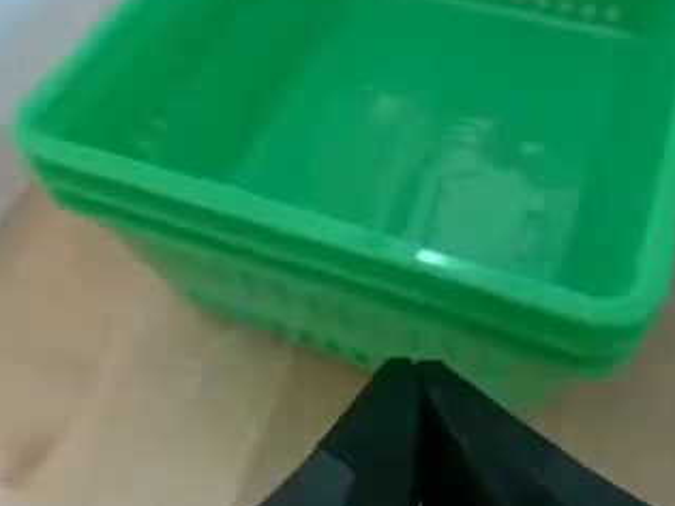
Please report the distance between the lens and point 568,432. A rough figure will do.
16 cm

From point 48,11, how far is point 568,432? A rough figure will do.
18 cm

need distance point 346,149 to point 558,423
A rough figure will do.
10 cm

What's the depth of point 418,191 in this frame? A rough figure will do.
20 cm

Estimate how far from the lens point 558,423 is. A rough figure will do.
16 cm

